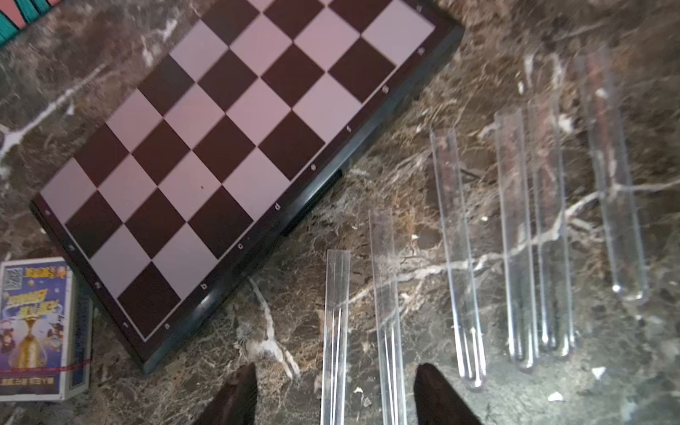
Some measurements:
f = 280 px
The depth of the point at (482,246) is 18.6 centimeters.
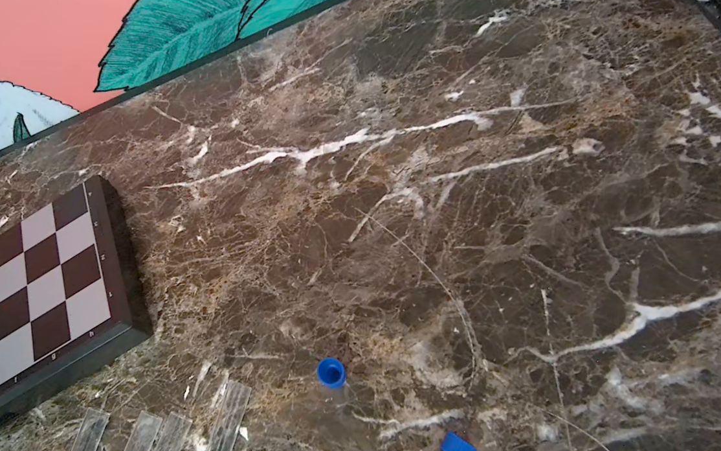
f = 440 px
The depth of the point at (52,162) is 39.6 centimeters.
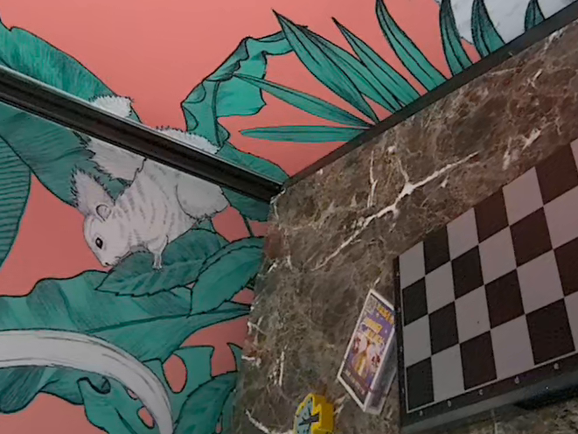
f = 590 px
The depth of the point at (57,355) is 80.3 centimeters.
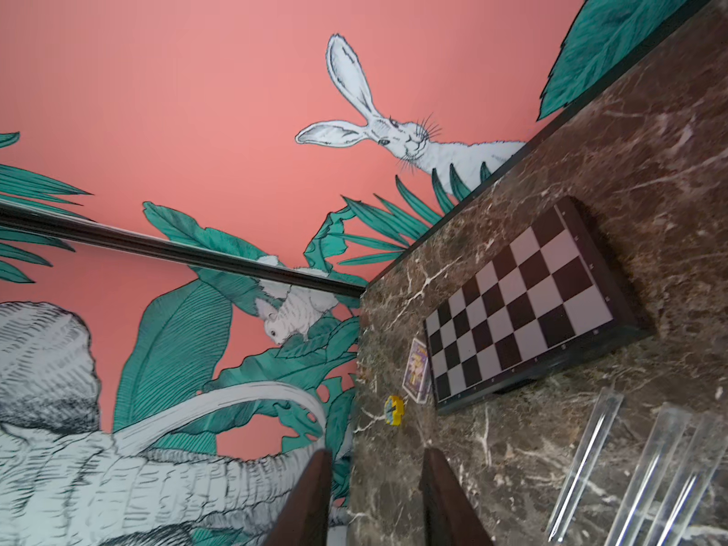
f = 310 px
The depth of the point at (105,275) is 73.5 centimeters.
